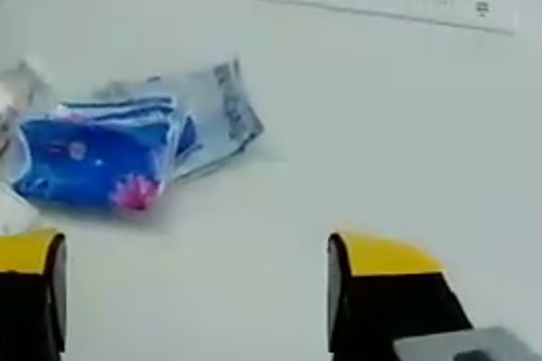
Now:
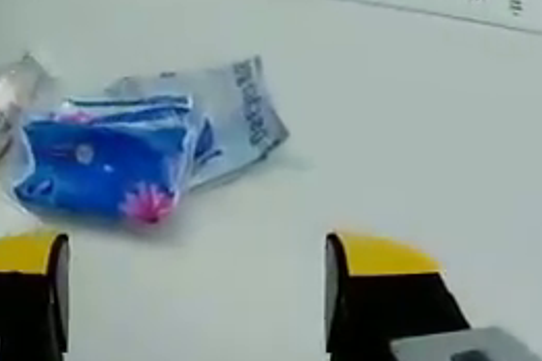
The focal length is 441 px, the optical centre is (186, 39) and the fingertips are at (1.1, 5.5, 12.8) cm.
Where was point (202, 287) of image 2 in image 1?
[189, 269]
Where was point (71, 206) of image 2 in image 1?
[66, 198]
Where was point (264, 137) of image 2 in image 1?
[242, 132]
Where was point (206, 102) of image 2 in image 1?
[189, 102]
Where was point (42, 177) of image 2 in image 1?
[38, 173]
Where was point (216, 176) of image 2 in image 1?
[197, 167]
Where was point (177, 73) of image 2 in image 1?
[162, 77]
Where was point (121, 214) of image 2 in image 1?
[111, 203]
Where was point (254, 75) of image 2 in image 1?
[233, 76]
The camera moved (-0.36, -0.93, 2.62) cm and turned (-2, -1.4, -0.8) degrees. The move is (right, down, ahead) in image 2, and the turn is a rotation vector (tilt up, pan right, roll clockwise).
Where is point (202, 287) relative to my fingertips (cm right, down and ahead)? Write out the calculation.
Same point in image 1: (189, 269)
Lens distortion: too large to triangulate
Depth by eye ~ 23.6 cm
Right of the camera ~ 0.9 cm
Down from the camera ~ 15.1 cm
Offset = (right, down, depth) - fingertips = (0.9, 15.1, 23.6) - (1.1, 5.5, 12.8) = (-0.2, 9.6, 10.8) cm
Between the fingers? no
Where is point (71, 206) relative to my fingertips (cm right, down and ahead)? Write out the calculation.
Same point in image 1: (66, 198)
Lens distortion: large, but it has little effect on this depth
With the camera's turn undone = (66, 198) rotated by (2, 1.4, 0.8) degrees = (77, 178)
Parallax in y = 178 - 206 = -28 px
Pixels from centre = 178 - 39 = 139 px
Depth = (focal length * move down - pixels from centre * move ahead) / parallax = (441 * (-0.93) - 139 * 2.62) / (-28) = (-410.13 - 364.18) / (-28) = -774.31 / (-28) = 27.7 cm
Right of the camera ~ -7.8 cm
Down from the camera ~ 11.4 cm
Offset = (right, down, depth) - fingertips = (-7.8, 11.4, 27.7) - (1.1, 5.5, 12.8) = (-8.9, 5.9, 14.9) cm
Between the fingers? no
